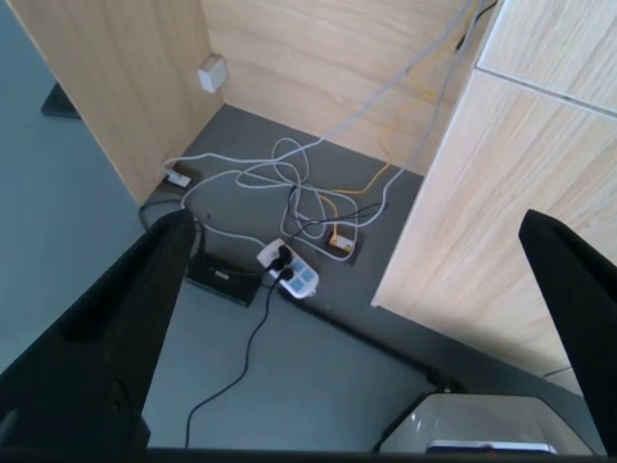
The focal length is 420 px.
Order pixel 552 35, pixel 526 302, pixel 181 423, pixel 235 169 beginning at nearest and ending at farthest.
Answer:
1. pixel 552 35
2. pixel 526 302
3. pixel 181 423
4. pixel 235 169

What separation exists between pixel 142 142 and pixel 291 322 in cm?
55.9

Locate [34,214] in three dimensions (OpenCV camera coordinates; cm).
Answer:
(-69.4, -4.3, 112.6)

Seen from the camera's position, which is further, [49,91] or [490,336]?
[49,91]

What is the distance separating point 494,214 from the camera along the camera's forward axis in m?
0.58

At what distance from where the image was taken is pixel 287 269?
3.408 feet

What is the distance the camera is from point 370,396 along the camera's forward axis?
937 millimetres

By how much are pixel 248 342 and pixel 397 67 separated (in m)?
0.70

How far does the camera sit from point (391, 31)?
35.09 inches

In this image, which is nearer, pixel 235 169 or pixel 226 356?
pixel 226 356

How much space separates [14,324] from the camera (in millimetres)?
987

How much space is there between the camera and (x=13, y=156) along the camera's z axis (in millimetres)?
1211

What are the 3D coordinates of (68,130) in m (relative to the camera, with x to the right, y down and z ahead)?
(-0.678, -0.286, 1.258)

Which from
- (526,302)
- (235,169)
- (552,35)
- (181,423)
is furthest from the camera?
(235,169)

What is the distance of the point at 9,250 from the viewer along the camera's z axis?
1075 millimetres

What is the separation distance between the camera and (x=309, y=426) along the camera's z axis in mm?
906

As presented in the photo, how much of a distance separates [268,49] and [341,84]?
0.662 ft

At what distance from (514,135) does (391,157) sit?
72.3cm

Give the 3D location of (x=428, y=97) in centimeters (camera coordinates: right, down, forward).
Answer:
(27.7, -30.8, 97.7)

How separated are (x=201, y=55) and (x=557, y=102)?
3.101ft

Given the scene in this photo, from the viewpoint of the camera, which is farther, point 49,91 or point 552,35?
point 49,91

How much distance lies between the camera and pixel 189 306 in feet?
3.34

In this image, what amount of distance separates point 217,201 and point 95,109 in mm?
355
